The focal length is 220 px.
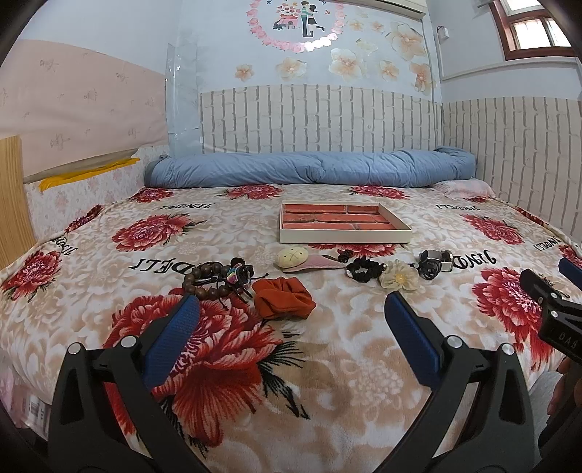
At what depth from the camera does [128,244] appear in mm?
501

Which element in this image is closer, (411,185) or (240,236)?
(240,236)

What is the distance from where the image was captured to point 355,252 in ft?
1.552

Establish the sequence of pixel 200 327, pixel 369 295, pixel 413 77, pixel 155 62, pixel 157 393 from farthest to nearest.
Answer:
1. pixel 413 77
2. pixel 155 62
3. pixel 369 295
4. pixel 200 327
5. pixel 157 393

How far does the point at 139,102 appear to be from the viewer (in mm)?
925

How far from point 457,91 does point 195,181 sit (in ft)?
6.118

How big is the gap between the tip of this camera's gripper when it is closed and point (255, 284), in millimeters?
180

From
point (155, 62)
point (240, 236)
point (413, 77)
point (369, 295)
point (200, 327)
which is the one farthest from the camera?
point (413, 77)

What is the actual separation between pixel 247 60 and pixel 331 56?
1.925 feet

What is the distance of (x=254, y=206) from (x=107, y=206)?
0.712 meters

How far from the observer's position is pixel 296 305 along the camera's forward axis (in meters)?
0.254

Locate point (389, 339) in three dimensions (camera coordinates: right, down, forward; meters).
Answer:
(0.122, 0.133, 0.236)

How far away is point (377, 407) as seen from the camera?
0.510 feet

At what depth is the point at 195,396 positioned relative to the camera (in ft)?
0.543

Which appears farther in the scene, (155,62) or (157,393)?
(155,62)

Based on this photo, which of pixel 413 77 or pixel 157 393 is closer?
pixel 157 393

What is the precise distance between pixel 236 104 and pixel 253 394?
1590mm

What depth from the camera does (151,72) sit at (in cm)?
95.0

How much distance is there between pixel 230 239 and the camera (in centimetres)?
53.0

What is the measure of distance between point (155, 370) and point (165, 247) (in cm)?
49.4

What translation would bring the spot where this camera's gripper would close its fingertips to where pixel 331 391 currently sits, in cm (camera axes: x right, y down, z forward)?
(4.1, 12.5, 5.1)

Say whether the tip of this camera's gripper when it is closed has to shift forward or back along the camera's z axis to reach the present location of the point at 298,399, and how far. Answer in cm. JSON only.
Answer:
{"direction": "forward", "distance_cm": 4.4}

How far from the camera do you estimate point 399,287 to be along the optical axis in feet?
1.068

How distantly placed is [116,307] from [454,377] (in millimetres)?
413

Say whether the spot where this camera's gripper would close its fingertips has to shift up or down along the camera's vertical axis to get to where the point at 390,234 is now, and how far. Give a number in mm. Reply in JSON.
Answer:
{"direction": "up", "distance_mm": 28}

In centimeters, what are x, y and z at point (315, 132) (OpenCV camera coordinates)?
(16.8, -67.6, 142.2)

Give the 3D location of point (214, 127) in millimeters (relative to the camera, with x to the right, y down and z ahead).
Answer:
(-538, -733, 1394)
